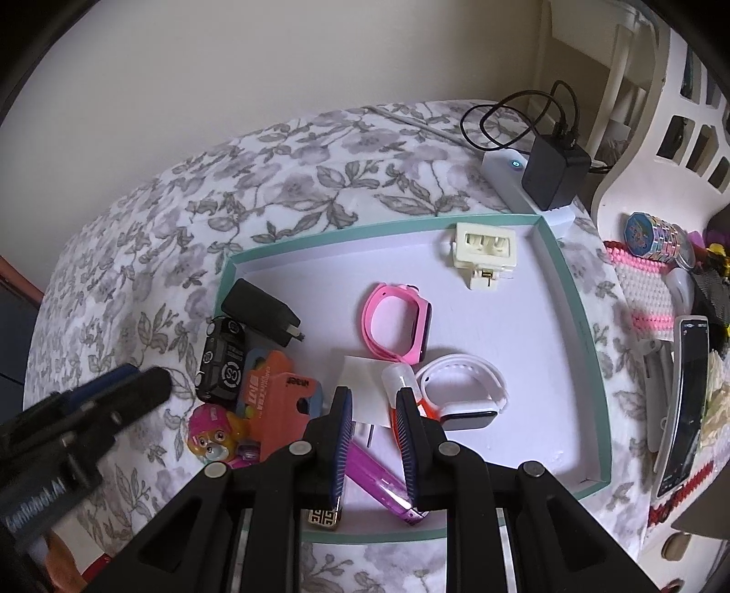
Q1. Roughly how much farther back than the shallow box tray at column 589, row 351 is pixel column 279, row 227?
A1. 11.2 cm

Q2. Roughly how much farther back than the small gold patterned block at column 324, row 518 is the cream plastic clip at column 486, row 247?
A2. 4.8 cm

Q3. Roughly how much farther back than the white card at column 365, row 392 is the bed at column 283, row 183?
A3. 13.3 cm

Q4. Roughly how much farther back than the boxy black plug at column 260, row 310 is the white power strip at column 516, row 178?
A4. 3.4 cm

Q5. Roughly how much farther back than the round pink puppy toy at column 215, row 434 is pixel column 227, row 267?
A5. 7.7 cm

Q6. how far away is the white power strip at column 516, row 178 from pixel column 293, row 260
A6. 23.5 cm

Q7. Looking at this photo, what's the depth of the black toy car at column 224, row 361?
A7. 18.3 cm

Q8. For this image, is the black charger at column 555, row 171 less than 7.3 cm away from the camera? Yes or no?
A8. no

